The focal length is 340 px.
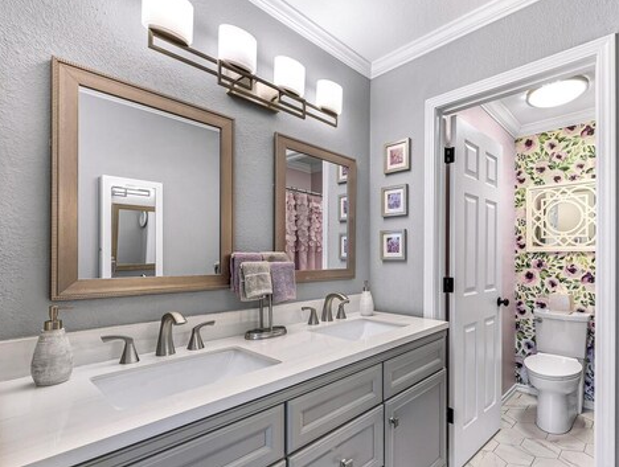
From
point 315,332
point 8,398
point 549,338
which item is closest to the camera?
point 8,398

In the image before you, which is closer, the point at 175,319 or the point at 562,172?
the point at 175,319

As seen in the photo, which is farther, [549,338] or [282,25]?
[549,338]

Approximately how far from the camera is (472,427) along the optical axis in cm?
189

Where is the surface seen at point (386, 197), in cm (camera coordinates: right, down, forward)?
(50, -22, 210)

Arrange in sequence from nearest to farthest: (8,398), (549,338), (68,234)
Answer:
(8,398)
(68,234)
(549,338)

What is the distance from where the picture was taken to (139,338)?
4.21 ft

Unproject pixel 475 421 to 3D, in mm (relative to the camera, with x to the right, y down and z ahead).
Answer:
(1049, 1184, 1914)

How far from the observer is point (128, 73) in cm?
137

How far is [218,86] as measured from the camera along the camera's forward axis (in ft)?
5.18

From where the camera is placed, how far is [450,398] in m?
1.74

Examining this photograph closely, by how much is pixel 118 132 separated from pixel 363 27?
53.9 inches

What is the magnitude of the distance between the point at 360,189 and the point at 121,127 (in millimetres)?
1308

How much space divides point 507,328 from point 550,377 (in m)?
0.69

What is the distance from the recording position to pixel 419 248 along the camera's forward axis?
1908mm

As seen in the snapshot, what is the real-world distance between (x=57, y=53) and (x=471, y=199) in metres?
2.01

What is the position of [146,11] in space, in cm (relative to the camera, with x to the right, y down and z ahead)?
(-53, -74, 128)

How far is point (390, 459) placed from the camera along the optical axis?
128 cm

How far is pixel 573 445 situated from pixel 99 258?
284 cm

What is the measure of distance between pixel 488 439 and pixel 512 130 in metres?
2.52

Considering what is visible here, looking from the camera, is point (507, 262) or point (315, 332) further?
point (507, 262)

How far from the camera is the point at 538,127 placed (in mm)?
2777

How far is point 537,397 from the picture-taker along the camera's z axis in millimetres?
2355
